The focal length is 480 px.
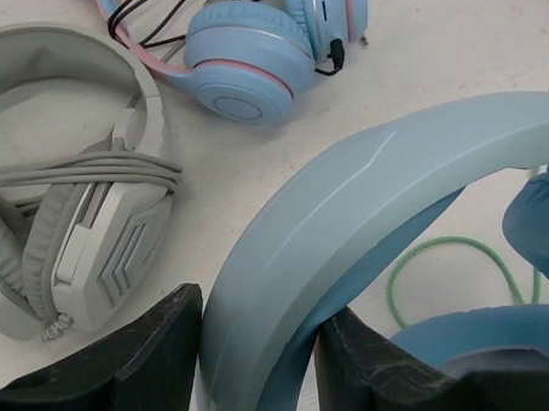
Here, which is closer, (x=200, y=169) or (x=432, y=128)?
(x=432, y=128)

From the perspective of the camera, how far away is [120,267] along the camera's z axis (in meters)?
0.27

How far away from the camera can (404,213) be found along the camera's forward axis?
0.329 ft

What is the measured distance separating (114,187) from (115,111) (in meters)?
0.12

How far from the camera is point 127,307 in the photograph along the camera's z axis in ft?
1.12

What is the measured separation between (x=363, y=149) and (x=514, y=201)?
0.07 meters

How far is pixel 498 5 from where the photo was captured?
1.228 ft

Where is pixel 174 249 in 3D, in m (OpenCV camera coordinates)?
(-0.073, 0.033, 0.349)

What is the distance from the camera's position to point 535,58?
1.208 ft

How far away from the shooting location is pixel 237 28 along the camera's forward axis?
0.29 metres

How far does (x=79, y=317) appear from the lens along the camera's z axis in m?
0.27

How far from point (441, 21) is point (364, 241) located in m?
0.33

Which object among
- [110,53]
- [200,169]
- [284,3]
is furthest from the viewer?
[200,169]

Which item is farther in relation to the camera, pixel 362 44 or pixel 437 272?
pixel 362 44

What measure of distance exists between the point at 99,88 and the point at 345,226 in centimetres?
31.4

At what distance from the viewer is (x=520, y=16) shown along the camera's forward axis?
1.224 feet

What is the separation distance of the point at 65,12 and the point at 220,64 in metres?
0.16

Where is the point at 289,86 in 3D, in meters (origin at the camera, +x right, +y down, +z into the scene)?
(0.010, -0.075, 0.306)

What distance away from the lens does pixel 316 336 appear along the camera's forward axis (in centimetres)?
11.7

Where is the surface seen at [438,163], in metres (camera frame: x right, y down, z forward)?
(0.034, -0.009, 0.099)

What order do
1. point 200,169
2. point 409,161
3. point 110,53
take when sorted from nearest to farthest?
point 409,161, point 110,53, point 200,169

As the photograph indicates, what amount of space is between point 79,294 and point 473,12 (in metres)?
0.35

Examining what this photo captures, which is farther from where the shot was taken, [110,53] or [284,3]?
[110,53]
